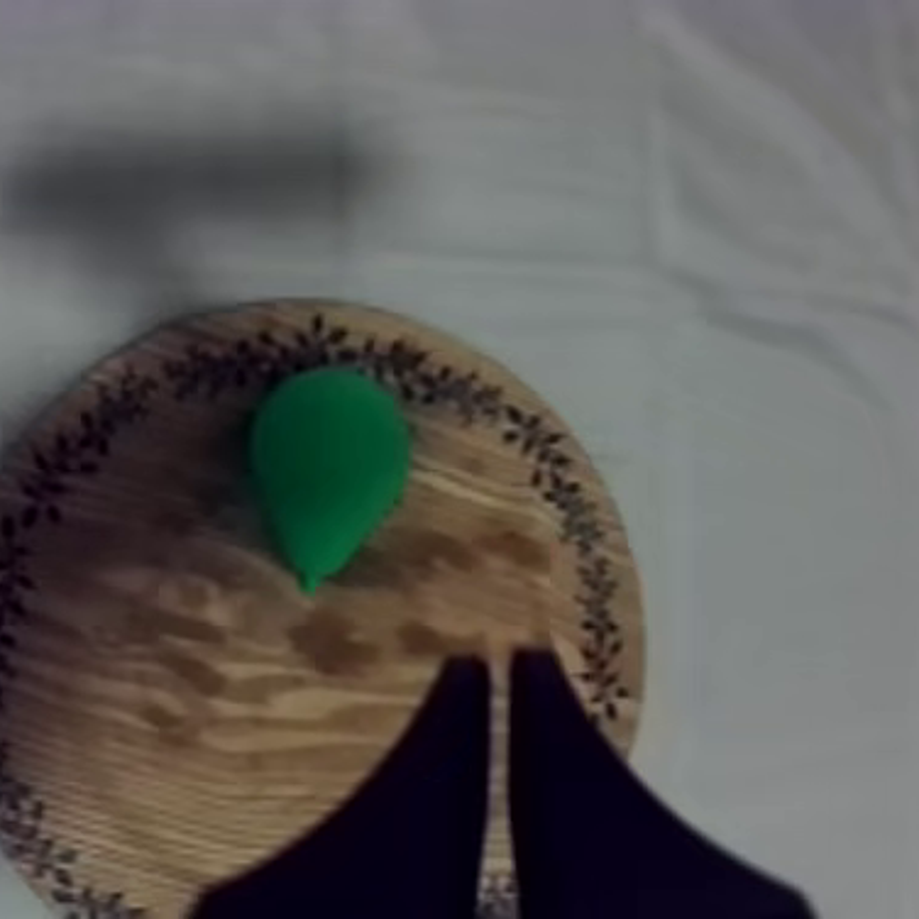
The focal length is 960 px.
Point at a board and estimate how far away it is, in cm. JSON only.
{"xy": [179, 712], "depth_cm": 35.5}
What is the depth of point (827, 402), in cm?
50.2
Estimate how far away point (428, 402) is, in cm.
40.2
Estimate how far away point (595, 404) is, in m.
0.441
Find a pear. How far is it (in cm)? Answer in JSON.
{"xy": [328, 465], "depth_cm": 33.5}
